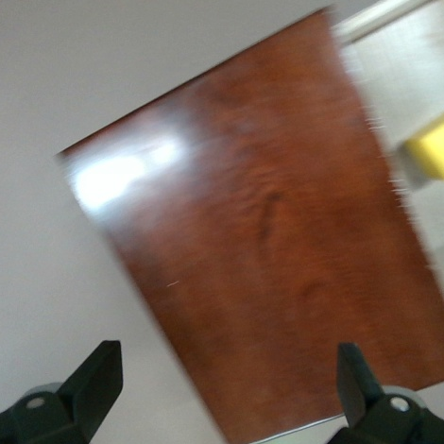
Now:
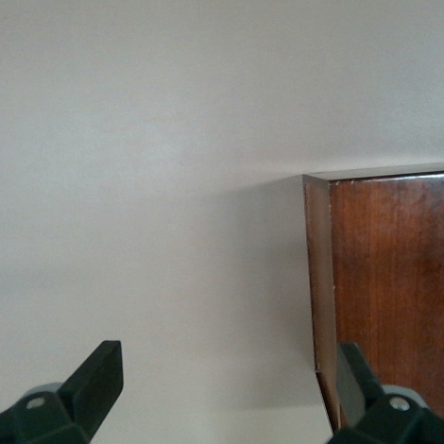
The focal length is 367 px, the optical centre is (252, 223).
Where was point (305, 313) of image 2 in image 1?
hidden
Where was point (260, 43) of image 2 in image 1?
[42, 28]
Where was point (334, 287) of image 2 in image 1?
[119, 263]
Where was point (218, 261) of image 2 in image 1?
[105, 263]
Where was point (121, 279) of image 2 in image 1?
[29, 310]
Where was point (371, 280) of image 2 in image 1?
[152, 242]
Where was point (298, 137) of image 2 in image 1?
[122, 109]
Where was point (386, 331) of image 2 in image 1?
[196, 291]
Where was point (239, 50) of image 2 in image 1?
[26, 44]
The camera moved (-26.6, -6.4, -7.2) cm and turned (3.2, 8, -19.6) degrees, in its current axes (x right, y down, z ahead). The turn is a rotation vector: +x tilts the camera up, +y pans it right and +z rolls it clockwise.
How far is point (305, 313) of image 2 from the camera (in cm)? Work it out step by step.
In image 1: hidden, so can't triangulate
Depth by eye ≈ 61.9 cm
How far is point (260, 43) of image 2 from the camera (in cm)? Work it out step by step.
In image 1: (42, 28)
Lens distortion: small
With the camera's turn undone = (42, 28) rotated by (-3.2, -8, 19.6) degrees = (59, -31)
Disparity in x = 59 - 260 = -201 px
Pixels from centre = 59 - 252 = -193 px
Depth = (focal length × move right - pixels from centre × move ahead) / disparity = (367 × (-26.6) - (-193) × (-7.2)) / (-201) = (-9762.2 - 1389.6) / (-201) = -11151.8 / (-201) = 55.5 cm
